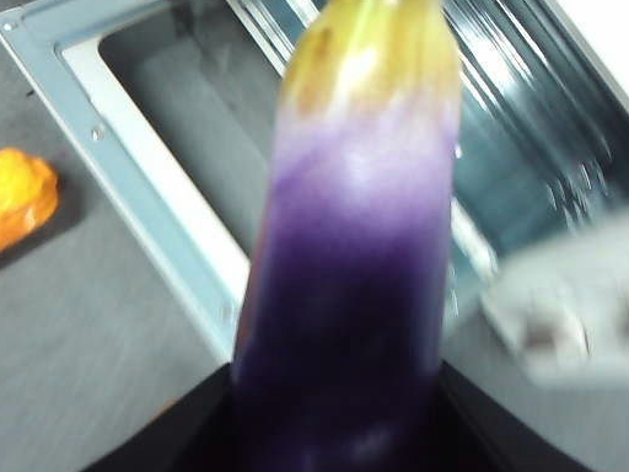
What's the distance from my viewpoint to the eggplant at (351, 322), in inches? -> 4.0 inches or so.
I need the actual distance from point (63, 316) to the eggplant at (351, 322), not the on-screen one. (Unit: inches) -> 10.4 inches or so.
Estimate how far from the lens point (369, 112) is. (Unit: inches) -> I'd say 4.0 inches.
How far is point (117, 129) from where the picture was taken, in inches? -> It's roughly 12.1 inches from the lens.
